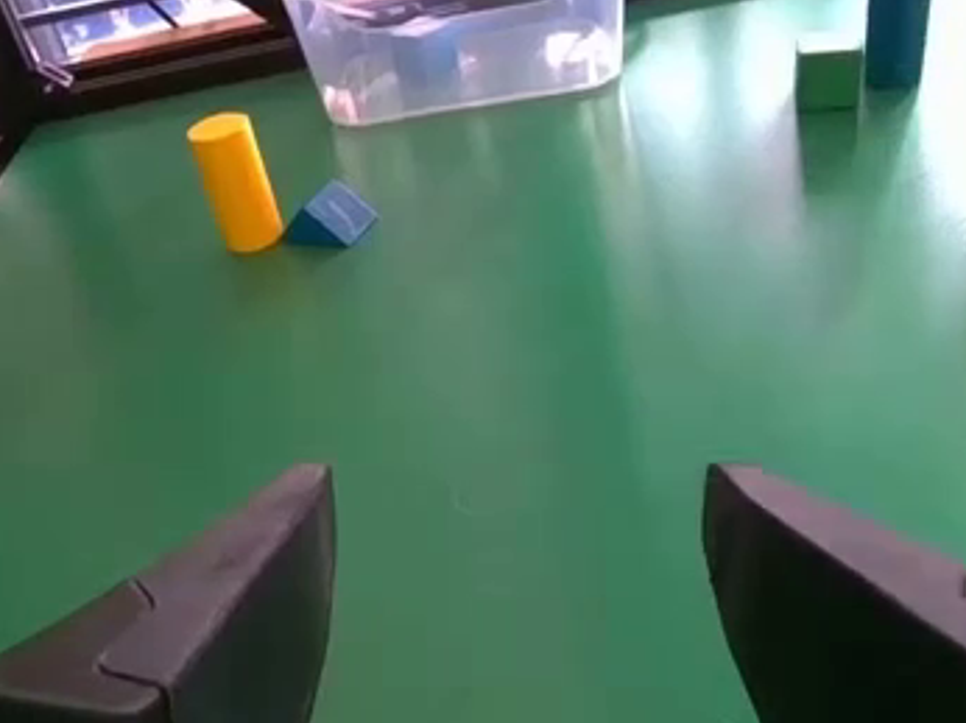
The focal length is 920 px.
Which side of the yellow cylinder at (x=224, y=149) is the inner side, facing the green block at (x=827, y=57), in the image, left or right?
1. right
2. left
1
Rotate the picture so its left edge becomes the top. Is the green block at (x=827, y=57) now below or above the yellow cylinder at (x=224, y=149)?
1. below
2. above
1
